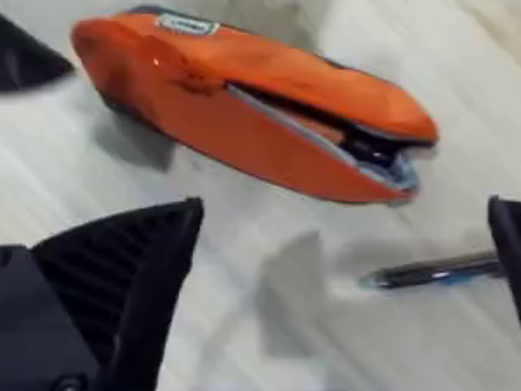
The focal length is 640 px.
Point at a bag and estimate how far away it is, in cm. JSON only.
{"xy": [238, 89], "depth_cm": 35.0}
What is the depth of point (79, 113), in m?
0.448
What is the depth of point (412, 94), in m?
0.447
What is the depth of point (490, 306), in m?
0.435
